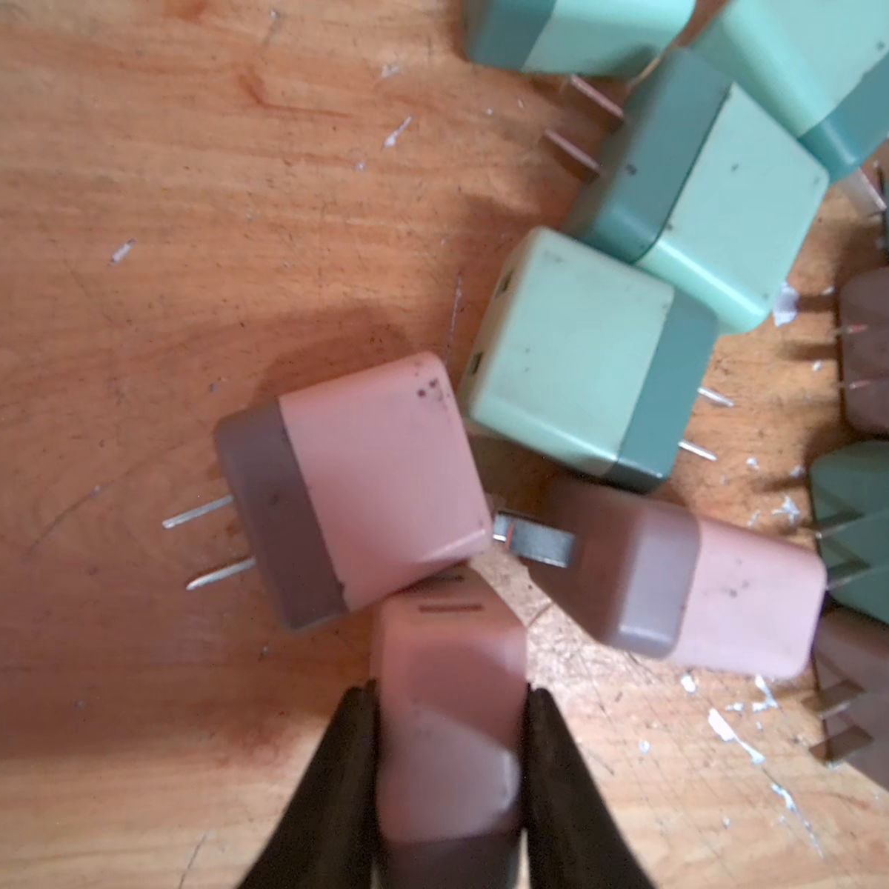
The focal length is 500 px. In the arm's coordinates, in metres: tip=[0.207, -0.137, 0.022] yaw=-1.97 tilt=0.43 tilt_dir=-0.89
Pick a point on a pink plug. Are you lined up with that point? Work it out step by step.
Pink plug: pixel (447, 661)
Where the gripper would land: (442, 711)
Error right in the image ≈ -0.004 m
Error up in the image ≈ 0.019 m
Image right, in the arm's axes = (cos(yaw), sin(yaw)) = (cos(-1.97), sin(-1.97)) = (-0.389, -0.921)
Image up, in the arm's axes = (-sin(yaw), cos(yaw)) = (0.921, -0.389)
Move = error right · image right + error up · image up = -0.004 · (-0.389, -0.921) + 0.019 · (0.921, -0.389) = (0.019, -0.004) m
Goal = tip + move = (0.207, -0.137) + (0.019, -0.004) = (0.226, -0.141) m
Length of the move = √(0.019² + (-0.004)²) = 0.019 m
Lined up (within 0.02 m)? 0.019 < 0.02, so yes
